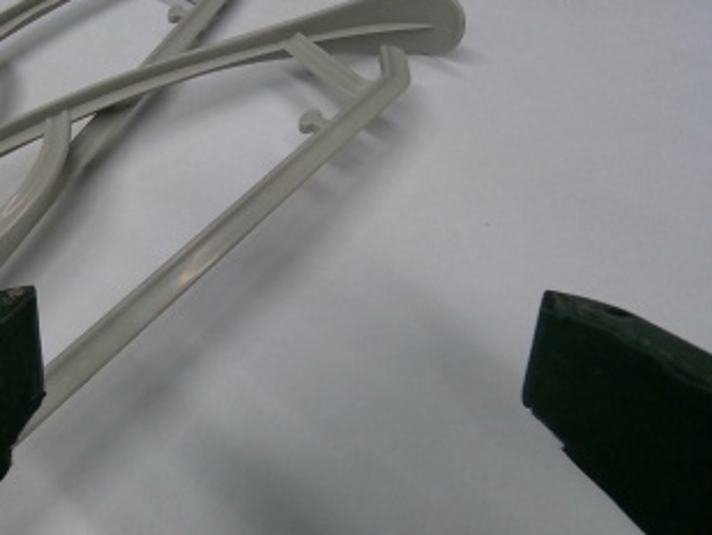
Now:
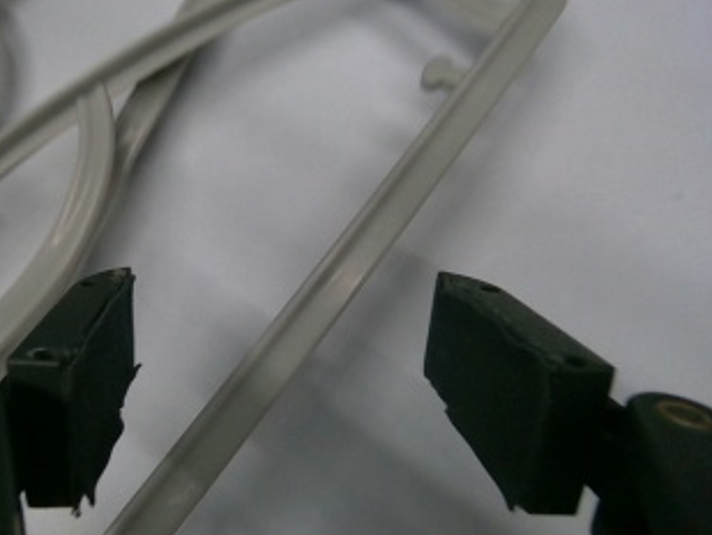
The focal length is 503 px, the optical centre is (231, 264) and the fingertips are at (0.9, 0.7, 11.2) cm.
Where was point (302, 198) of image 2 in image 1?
[209, 206]
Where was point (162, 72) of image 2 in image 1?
[119, 109]
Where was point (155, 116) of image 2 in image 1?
[108, 139]
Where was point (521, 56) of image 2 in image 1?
[371, 114]
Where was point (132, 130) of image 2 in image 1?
[85, 146]
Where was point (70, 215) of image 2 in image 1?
[20, 198]
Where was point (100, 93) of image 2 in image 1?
[63, 116]
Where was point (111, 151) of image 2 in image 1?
[63, 158]
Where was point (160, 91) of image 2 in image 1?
[113, 122]
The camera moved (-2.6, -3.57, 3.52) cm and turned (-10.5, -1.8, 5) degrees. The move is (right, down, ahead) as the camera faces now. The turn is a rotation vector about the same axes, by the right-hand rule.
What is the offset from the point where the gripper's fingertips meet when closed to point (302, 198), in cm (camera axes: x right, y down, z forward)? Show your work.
Same point in image 1: (209, 206)
Lens distortion: small
With the camera's turn undone = (209, 206) rotated by (10.5, 1.8, -5) degrees = (215, 111)
Disparity in x = 215 − 302 = -87 px
Pixels from centre = 215 − 231 = -16 px
Depth = (focal length × move right − pixels from centre × move ahead) / disparity = (503 × (-2.6) − (-16) × 3.52) / (-87) = (-1307.8 − (-56.32)) / (-87) = -1251.48 / (-87) = 14.4 cm
Right of the camera = (x − centre x) × depth / focal length = (302 − 231) × 14.4 / 503 = 2.0 cm
Down from the camera = (y − centre y) × depth / focal length = (198 − 264) × 14.4 / 503 = -1.9 cm
Offset = (right, down, depth) − fingertips = (2.0, -1.9, 14.4) − (0.9, 0.7, 11.2) = (1.1, -2.6, 3.2) cm
Would the fingertips close on that exact spot? no
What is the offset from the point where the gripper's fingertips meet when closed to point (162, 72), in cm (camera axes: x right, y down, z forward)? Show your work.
Same point in image 1: (119, 109)
Lens distortion: small
With the camera's turn undone = (119, 109) rotated by (10.5, 1.8, -5) degrees = (109, 13)
Disparity in y = 13 − 72 = -59 px
Pixels from centre = 13 − 264 = -251 px
Depth = (focal length × move down − pixels from centre × move ahead) / disparity = (503 × (-3.57) − (-251) × 3.52) / (-59) = (-1795.71 − (-883.52)) / (-59) = -912.19 / (-59) = 15.5 cm
Right of the camera = (x − centre x) × depth / focal length = (162 − 231) × 15.5 / 503 = -2.1 cm
Down from the camera = (y − centre y) × depth / focal length = (72 − 264) × 15.5 / 503 = -5.9 cm
Offset = (right, down, depth) − fingertips = (-2.1, -5.9, 15.5) − (0.9, 0.7, 11.2) = (-3.0, -6.6, 4.3) cm
Would the fingertips close on that exact spot? no
